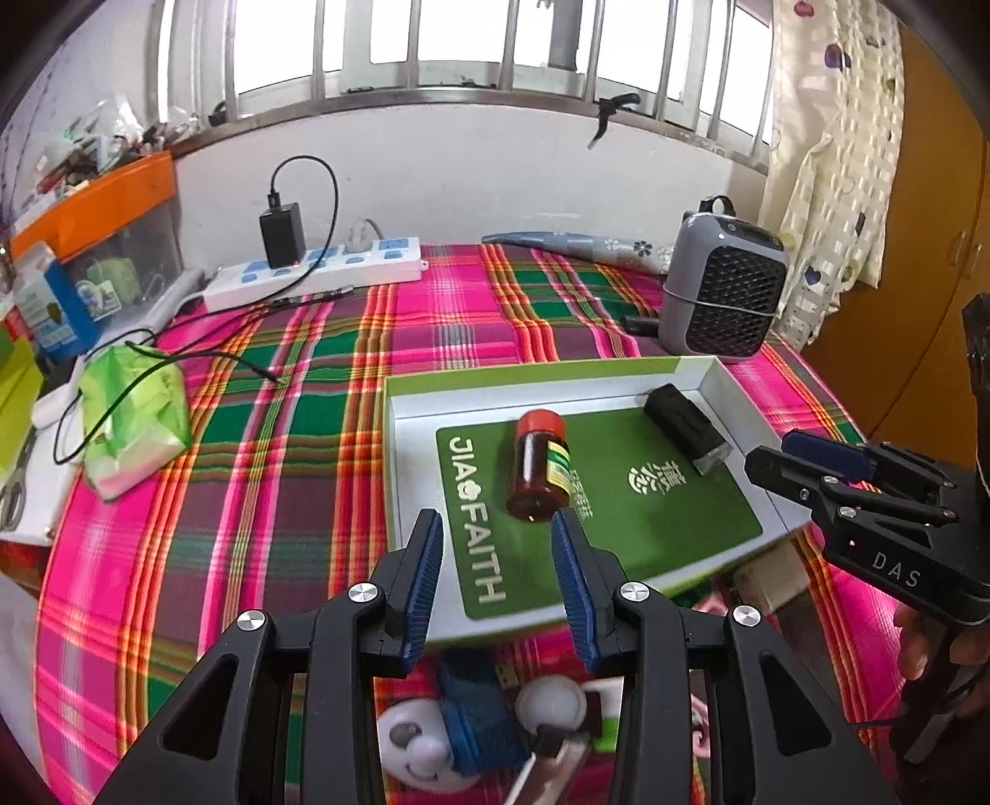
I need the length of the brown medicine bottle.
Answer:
58 mm
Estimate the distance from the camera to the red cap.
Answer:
198 mm
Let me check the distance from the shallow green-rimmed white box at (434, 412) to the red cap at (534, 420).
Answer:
69 mm
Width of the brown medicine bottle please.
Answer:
27 mm
